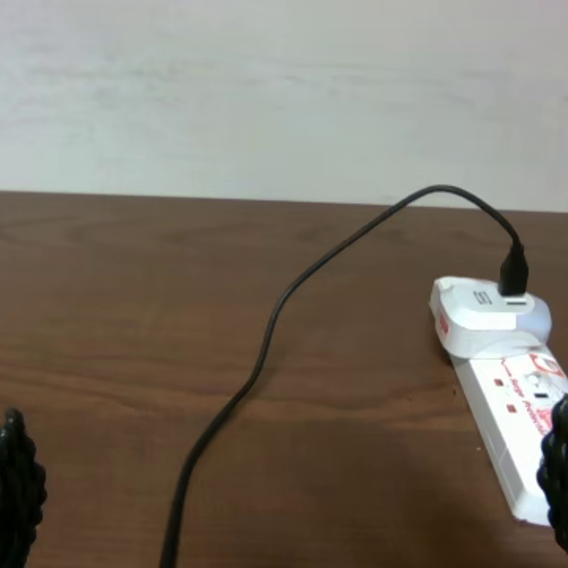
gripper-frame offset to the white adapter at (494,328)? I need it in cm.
It's 13.5cm to the right, 9.2cm down and 21.3cm forward.

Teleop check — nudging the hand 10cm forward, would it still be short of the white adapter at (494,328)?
yes

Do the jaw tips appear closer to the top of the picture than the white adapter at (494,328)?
No.

